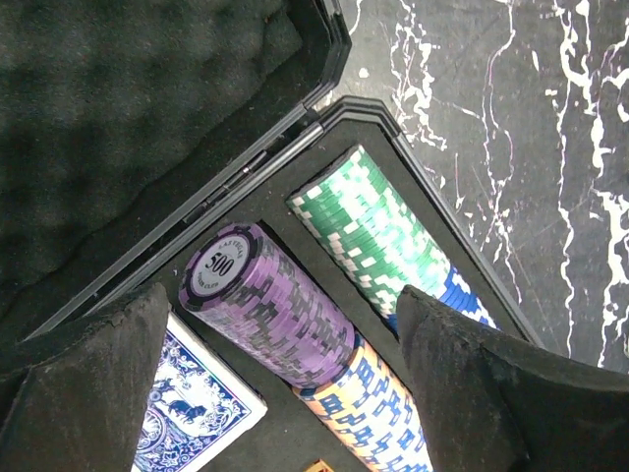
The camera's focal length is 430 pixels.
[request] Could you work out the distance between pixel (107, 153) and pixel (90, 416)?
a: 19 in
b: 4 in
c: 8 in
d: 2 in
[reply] b
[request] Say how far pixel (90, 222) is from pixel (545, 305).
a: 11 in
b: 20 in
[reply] a
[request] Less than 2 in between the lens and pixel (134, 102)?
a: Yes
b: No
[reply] b
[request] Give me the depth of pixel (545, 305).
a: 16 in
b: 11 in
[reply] b
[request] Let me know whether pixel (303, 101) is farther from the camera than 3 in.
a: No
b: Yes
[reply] b
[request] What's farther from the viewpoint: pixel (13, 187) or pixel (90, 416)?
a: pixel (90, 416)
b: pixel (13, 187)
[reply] b
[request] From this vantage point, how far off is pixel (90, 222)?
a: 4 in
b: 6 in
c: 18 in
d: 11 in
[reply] b
